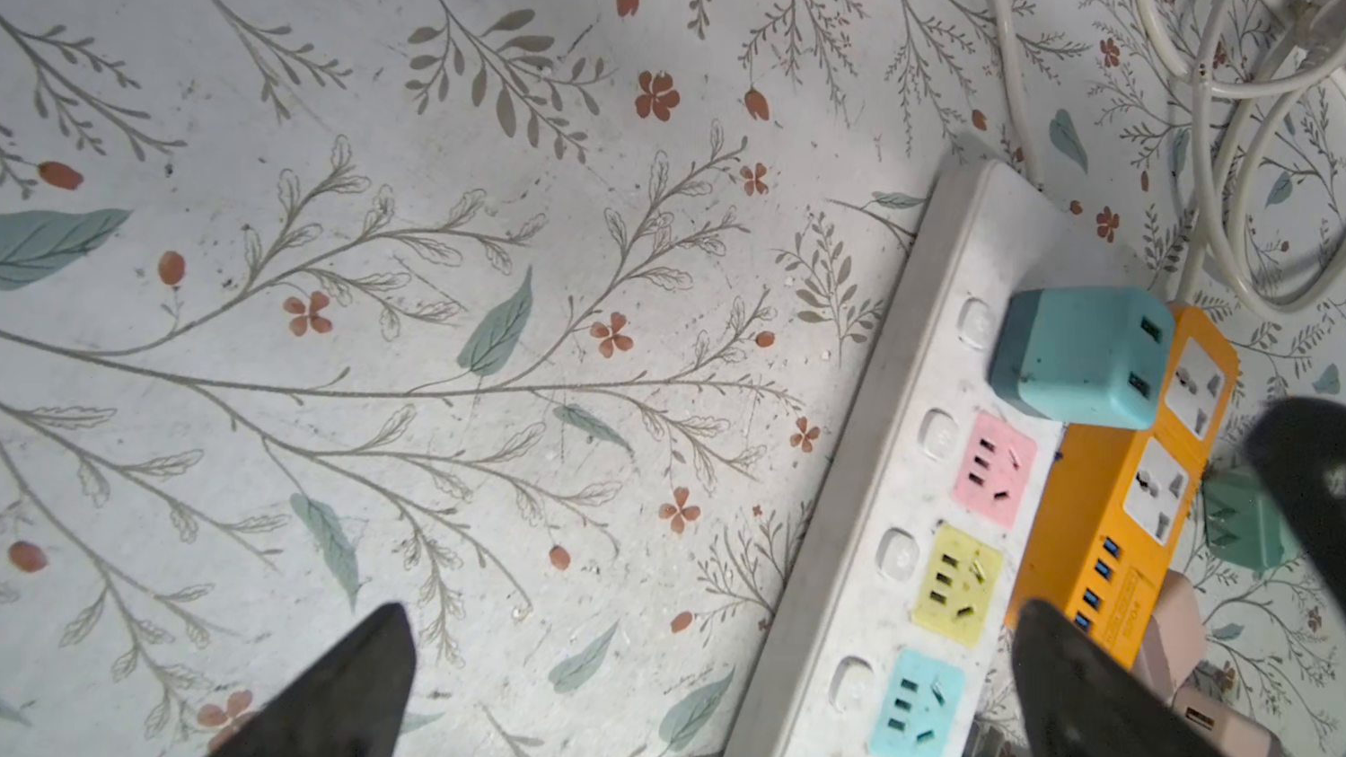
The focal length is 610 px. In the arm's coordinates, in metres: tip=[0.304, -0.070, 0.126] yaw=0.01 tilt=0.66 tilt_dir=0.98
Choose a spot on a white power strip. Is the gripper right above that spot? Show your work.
White power strip: at (863, 693)
Going straight down, the gripper lands at: (571, 477)
Gap right in the picture: about 0.092 m
Gap up in the picture: about -0.070 m
Picture right, in the arm's axes = (cos(yaw), sin(yaw)) = (cos(0.01), sin(0.01)) = (1.000, 0.010)
Picture up, in the arm's axes = (-sin(yaw), cos(yaw)) = (-0.010, 1.000)
Move = gap right * picture right + gap up * picture up = 0.092 * (1.000, 0.010) + (-0.070) * (-0.010, 1.000) = (0.093, -0.069) m
Target = tip + move = (0.304, -0.070) + (0.093, -0.069) = (0.397, -0.139) m
Length of the move = sqrt(0.093^2 + (-0.069)^2) = 0.116 m
Lined up (within 0.02 m)? 0.116 >= 0.02, so no
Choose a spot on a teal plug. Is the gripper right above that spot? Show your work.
Teal plug: at (1084, 342)
Going straight down, the gripper lands at: (571, 477)
Gap right in the picture: about 0.153 m
Gap up in the picture: about 0.039 m
Picture right, in the arm's axes = (cos(yaw), sin(yaw)) = (cos(0.01), sin(0.01)) = (1.000, 0.010)
Picture up, in the arm's axes = (-sin(yaw), cos(yaw)) = (-0.010, 1.000)
Move = gap right * picture right + gap up * picture up = 0.153 * (1.000, 0.010) + 0.039 * (-0.010, 1.000) = (0.153, 0.041) m
Target = tip + move = (0.304, -0.070) + (0.153, 0.041) = (0.457, -0.029) m
Length of the move = sqrt(0.153^2 + 0.041^2) = 0.158 m
Lined up (within 0.02 m)? 0.158 >= 0.02, so no
